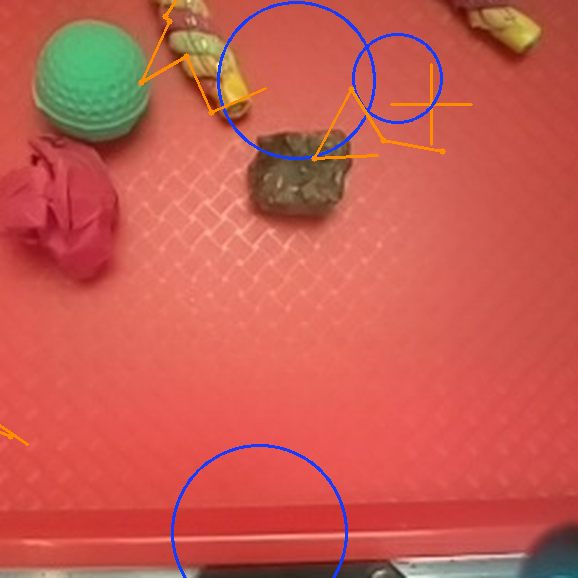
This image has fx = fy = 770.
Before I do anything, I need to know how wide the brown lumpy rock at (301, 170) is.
Just about 3.5 cm.
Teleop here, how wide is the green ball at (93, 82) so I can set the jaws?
Roughly 3.8 cm.
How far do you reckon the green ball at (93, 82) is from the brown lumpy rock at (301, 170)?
~7.5 cm
